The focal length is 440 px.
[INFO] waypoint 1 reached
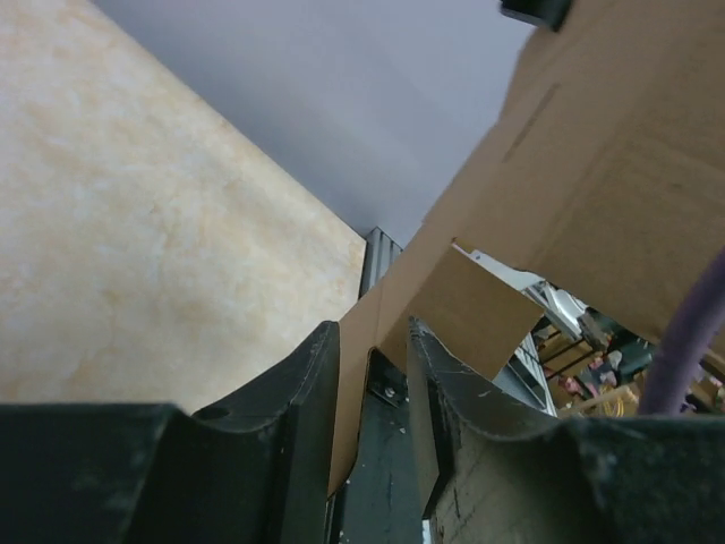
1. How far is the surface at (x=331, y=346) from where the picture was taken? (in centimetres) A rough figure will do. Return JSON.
{"value_cm": 12}
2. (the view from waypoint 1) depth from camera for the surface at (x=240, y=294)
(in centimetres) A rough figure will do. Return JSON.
{"value_cm": 52}
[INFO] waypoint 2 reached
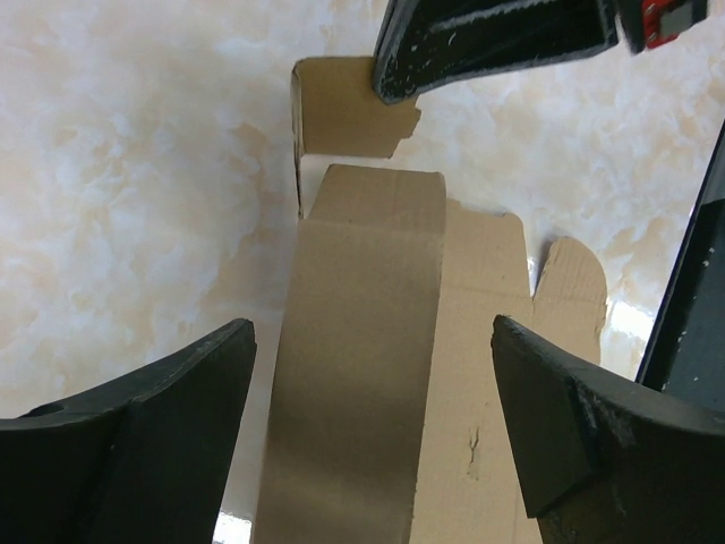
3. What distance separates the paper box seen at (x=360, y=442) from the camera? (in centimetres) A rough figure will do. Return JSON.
{"value_cm": 14}
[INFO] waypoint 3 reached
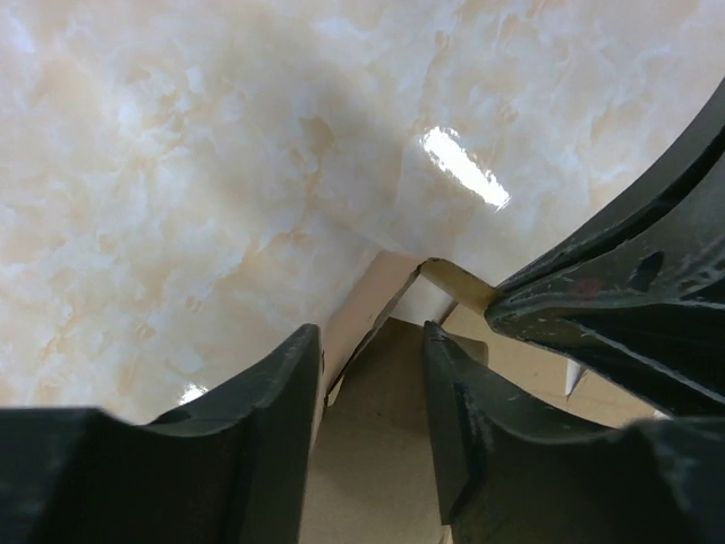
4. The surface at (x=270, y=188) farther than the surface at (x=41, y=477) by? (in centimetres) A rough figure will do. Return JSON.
{"value_cm": 19}
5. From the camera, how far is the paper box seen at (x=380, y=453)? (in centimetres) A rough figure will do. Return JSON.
{"value_cm": 14}
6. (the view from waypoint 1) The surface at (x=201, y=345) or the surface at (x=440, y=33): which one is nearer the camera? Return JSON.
{"value": "surface at (x=201, y=345)"}
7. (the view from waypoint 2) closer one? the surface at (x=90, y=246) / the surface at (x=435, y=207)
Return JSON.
{"value": "surface at (x=435, y=207)"}
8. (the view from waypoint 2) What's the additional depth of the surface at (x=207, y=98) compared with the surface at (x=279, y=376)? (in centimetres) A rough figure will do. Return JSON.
{"value_cm": 10}
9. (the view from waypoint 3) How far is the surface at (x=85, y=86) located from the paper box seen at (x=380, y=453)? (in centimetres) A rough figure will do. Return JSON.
{"value_cm": 22}
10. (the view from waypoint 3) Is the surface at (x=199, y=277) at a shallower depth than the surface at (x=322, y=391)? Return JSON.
{"value": false}
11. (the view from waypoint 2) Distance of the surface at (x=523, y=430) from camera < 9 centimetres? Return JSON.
{"value": false}
